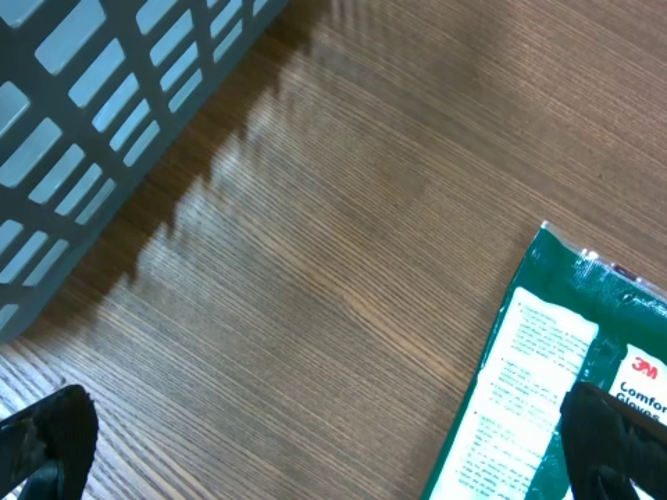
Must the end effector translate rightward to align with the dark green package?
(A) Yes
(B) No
A

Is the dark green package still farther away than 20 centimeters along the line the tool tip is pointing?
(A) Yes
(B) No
B

